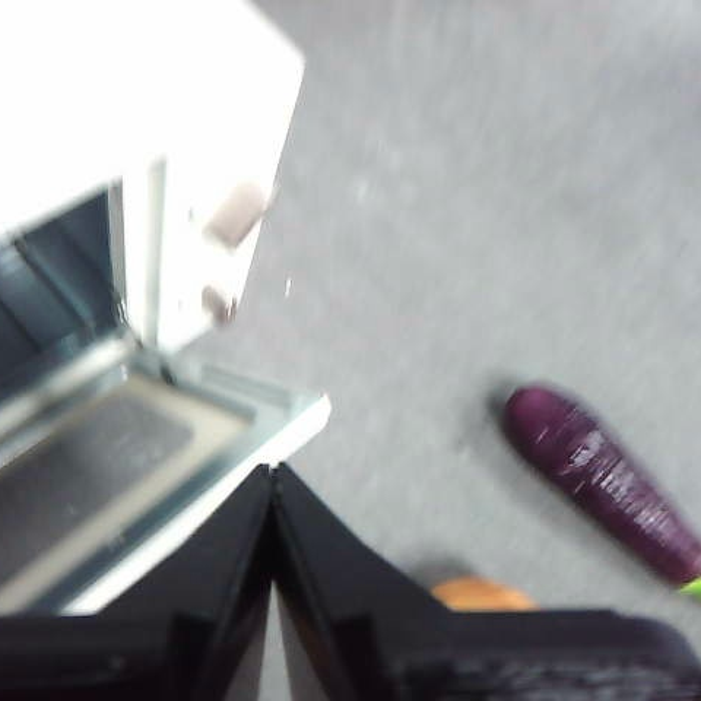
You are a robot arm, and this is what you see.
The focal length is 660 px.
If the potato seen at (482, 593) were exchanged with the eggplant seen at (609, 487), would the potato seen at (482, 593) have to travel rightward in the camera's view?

Yes.

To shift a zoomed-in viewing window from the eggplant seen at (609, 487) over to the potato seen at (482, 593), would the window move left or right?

Left.

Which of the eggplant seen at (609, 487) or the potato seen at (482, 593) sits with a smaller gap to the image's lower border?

The potato.

